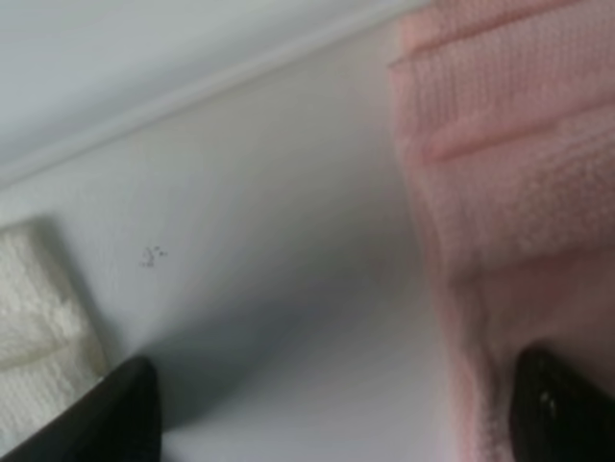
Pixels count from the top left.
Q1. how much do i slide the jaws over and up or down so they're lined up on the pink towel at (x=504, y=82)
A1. 30 mm right and 60 mm up

